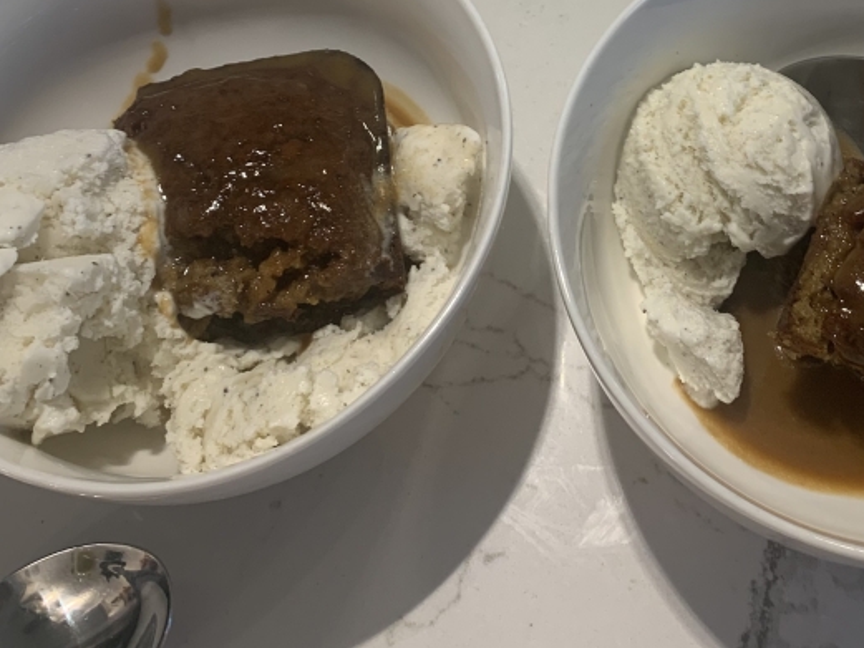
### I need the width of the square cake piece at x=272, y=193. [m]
About 0.071 m

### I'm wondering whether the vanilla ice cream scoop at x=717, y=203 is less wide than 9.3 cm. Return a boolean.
True

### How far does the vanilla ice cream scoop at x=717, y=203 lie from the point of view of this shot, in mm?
About 303 mm

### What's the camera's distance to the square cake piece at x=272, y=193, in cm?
About 29.8 cm

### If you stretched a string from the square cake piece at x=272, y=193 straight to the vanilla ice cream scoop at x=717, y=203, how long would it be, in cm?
About 11.6 cm

